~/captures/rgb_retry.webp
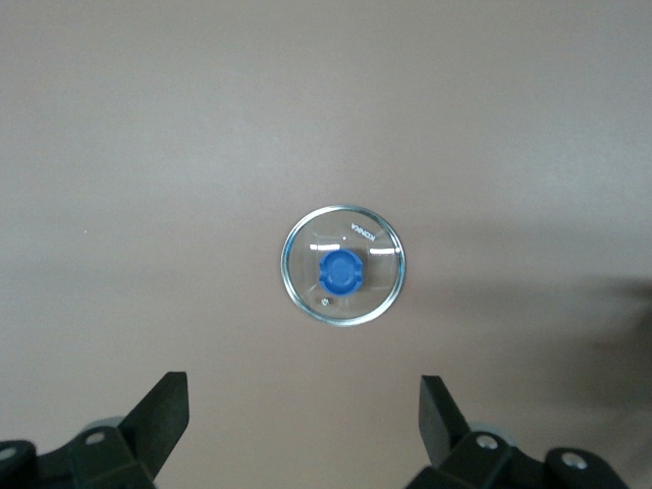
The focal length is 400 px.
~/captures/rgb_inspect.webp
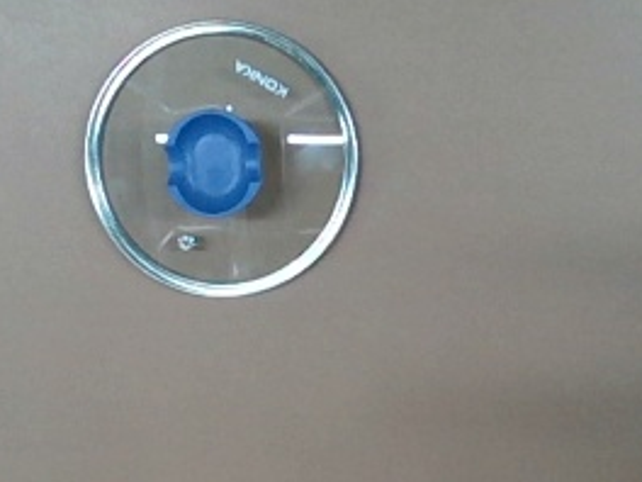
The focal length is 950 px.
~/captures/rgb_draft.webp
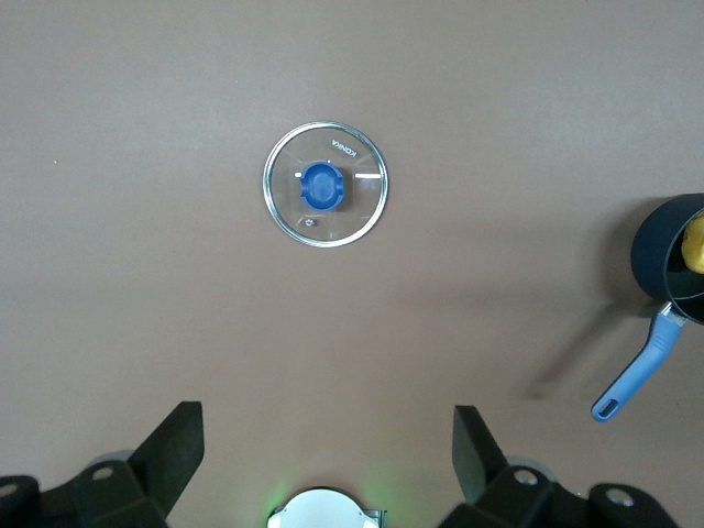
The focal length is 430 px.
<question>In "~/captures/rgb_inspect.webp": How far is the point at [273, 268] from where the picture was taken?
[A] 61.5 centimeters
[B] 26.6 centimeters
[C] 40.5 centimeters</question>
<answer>A</answer>
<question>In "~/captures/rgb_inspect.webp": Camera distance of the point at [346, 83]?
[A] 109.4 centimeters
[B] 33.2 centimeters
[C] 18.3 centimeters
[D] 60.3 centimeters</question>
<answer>D</answer>
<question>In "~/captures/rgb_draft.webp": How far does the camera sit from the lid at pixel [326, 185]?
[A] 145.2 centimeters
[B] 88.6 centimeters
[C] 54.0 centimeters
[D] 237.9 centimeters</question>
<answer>C</answer>
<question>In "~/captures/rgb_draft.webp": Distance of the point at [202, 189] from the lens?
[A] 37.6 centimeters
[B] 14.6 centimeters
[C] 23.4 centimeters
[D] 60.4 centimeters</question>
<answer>D</answer>
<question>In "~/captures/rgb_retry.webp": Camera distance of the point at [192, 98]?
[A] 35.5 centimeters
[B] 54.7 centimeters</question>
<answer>B</answer>
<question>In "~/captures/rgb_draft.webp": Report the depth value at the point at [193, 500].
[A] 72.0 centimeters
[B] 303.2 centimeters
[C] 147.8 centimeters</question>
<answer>A</answer>
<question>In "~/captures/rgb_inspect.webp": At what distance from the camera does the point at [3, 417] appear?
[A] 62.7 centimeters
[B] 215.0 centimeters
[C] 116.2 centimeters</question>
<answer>A</answer>
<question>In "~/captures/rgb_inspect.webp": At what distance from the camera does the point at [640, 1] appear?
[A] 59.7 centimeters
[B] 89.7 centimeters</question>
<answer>A</answer>
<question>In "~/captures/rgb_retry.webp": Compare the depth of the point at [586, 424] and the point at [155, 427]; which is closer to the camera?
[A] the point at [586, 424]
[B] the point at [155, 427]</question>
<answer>B</answer>
